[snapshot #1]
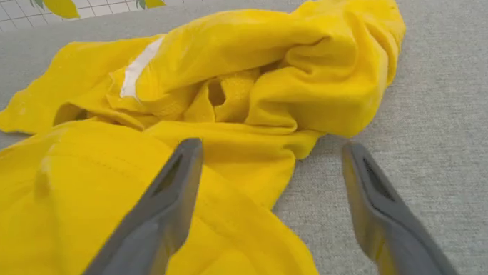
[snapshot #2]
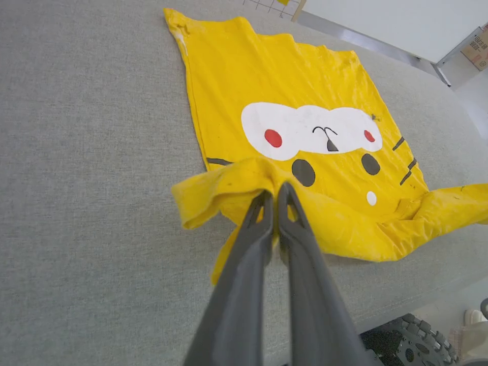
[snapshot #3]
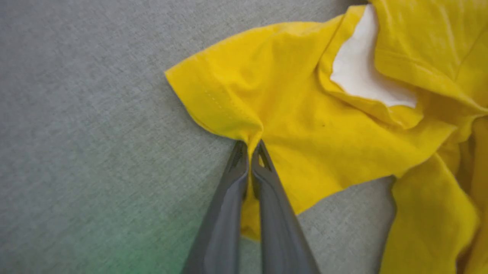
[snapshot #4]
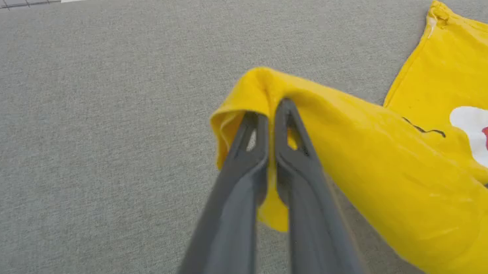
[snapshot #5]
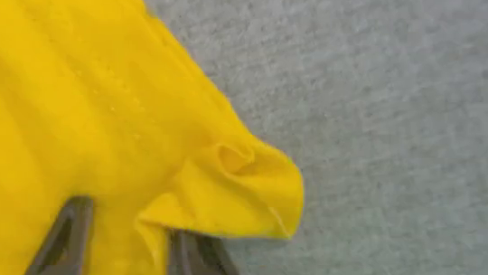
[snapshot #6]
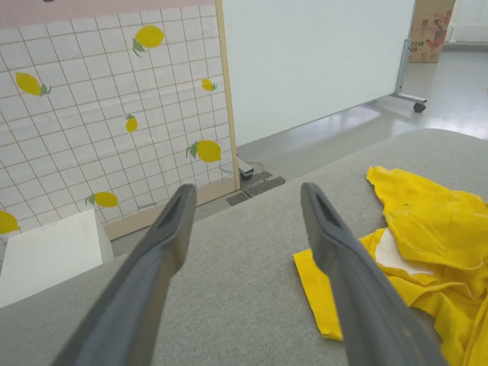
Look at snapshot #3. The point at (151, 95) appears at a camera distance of eight centimetres.
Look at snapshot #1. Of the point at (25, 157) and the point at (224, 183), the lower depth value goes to the point at (224, 183).
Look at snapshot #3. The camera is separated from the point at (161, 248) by seven centimetres.
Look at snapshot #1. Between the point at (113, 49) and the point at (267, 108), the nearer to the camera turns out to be the point at (267, 108).
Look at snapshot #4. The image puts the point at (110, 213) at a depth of twenty-three centimetres.
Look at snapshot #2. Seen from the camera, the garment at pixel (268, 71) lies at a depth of thirty-three centimetres.
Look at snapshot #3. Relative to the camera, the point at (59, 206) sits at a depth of six centimetres.
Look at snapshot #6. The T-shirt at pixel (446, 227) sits twenty-six centimetres from the camera.
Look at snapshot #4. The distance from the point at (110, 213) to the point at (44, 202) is five centimetres.
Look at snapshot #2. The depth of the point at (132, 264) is twenty centimetres.
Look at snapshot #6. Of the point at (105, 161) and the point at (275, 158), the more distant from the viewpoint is the point at (275, 158).
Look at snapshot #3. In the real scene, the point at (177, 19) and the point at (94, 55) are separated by four centimetres, point to point.
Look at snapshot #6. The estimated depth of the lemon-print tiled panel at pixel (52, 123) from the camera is fifty-six centimetres.
